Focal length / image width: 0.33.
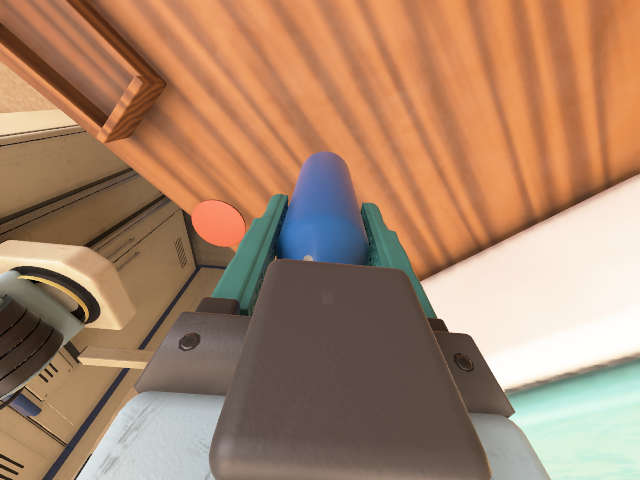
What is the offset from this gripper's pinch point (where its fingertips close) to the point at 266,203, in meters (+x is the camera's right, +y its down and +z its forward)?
(-0.099, -0.044, 0.251)

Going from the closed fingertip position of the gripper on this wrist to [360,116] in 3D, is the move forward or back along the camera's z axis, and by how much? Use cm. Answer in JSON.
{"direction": "forward", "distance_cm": 17.3}

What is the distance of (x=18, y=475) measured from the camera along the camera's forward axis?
0.524 m

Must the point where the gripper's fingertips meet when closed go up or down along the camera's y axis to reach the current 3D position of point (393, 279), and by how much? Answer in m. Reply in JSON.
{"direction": "down", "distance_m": 0.030}

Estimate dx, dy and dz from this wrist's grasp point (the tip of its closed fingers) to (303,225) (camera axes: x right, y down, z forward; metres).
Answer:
(-0.011, 0.015, -0.055)

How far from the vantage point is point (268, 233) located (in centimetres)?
11.8

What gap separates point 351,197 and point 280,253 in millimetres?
62

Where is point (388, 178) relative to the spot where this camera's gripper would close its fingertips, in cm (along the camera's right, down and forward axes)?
(11.1, -8.1, 22.1)

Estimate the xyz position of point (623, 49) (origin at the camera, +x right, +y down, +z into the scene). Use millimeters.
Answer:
(382, -240, 293)

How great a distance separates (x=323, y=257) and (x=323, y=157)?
13.4 cm

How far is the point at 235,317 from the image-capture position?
63 mm

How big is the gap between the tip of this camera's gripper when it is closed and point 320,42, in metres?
0.263

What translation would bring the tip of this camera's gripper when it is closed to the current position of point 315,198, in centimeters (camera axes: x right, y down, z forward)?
(-0.6, -0.1, -3.6)

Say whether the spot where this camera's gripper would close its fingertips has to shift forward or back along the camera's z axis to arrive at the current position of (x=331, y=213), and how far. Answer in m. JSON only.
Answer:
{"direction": "back", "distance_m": 0.051}

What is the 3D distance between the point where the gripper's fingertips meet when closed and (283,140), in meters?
0.241

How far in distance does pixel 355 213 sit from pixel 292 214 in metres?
0.035

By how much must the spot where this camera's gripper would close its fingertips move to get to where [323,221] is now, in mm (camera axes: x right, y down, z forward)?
(-1, 13, -56)

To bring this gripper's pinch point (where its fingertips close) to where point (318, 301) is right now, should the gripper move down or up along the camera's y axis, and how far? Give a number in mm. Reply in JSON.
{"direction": "down", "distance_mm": 33}

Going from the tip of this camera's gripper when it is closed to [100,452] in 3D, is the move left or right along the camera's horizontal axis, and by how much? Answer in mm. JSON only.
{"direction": "left", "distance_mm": 39}

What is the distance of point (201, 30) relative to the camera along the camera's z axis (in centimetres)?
29.2
